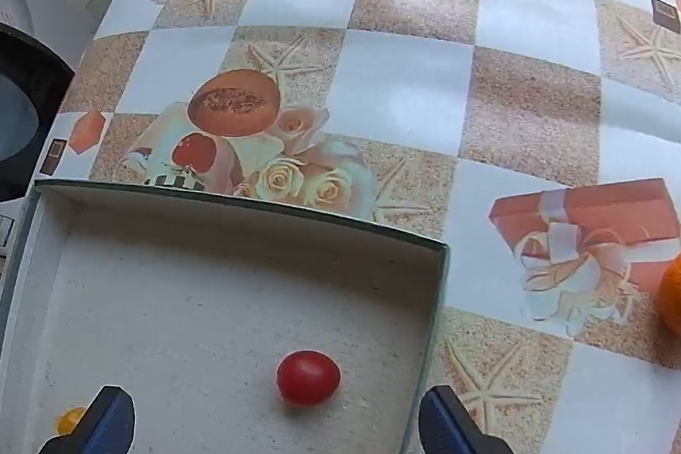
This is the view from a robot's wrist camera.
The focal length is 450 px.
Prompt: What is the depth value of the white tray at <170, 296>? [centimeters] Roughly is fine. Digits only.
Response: 21

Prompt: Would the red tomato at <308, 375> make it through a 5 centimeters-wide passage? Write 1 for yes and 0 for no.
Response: 1

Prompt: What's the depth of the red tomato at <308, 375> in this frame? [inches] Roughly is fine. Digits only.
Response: 7

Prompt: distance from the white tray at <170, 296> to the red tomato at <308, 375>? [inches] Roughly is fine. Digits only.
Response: 3

